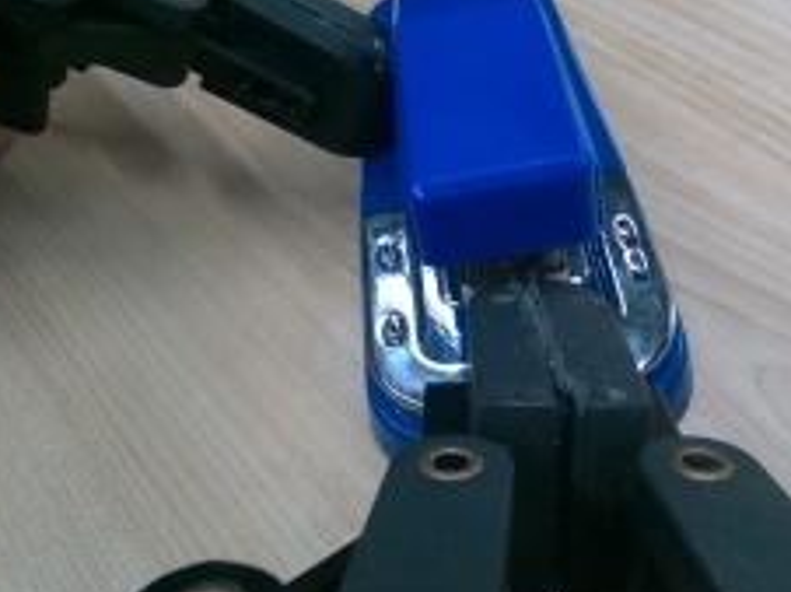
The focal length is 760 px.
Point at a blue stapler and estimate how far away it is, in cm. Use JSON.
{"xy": [502, 194], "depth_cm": 7.7}
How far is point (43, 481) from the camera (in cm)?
14.1
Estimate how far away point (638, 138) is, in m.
0.175
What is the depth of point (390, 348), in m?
0.130
